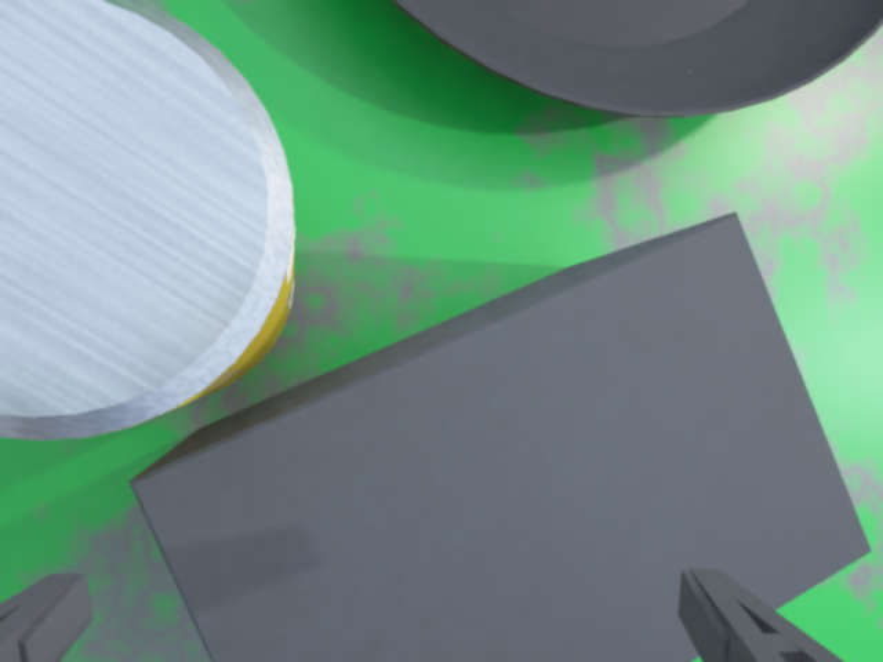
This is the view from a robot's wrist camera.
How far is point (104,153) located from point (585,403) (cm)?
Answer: 10
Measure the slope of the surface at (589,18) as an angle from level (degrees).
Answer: 0
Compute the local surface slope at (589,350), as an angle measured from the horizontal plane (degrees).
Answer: 0
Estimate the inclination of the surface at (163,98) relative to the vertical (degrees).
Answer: 90
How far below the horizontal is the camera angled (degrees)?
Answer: 77
